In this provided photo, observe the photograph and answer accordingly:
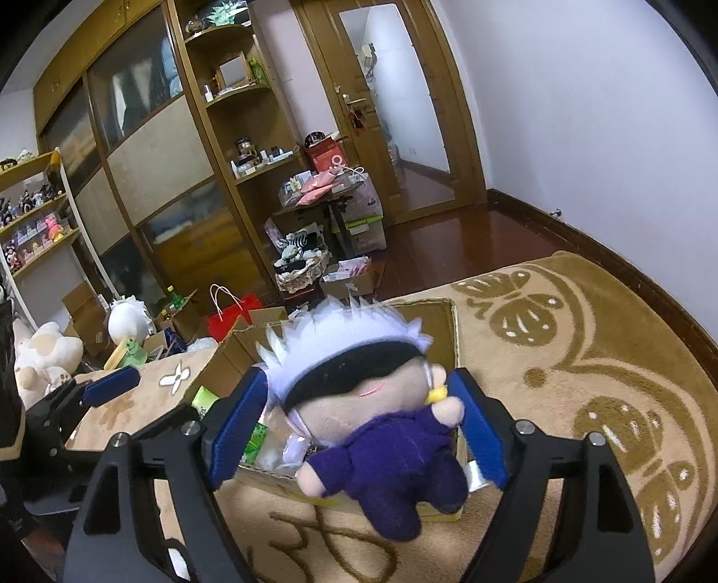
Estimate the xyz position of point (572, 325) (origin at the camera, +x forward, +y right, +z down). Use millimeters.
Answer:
(257, 257, 33)

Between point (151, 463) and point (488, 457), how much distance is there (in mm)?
99

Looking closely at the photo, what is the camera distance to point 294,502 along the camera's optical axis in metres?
0.203

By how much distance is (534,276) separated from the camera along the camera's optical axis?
34.6 cm

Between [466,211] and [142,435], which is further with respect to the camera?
[466,211]

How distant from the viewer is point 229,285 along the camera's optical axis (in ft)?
4.765

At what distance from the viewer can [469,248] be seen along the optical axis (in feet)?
4.603

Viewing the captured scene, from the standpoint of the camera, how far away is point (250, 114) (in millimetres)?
1142

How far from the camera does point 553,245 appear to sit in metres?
1.169

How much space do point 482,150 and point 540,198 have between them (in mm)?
648

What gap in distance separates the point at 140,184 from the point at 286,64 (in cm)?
114.6

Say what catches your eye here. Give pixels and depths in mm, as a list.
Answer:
- plush doll (368, 404): 111 mm

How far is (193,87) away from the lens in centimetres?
82.4

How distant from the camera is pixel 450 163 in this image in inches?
66.69

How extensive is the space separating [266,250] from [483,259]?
3.579 feet

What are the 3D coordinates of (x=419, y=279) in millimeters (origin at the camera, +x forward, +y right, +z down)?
(1294, 293, -86)

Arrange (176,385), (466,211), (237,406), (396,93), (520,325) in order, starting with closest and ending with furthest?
(237,406)
(520,325)
(176,385)
(396,93)
(466,211)

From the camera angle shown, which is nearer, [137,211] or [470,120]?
[137,211]
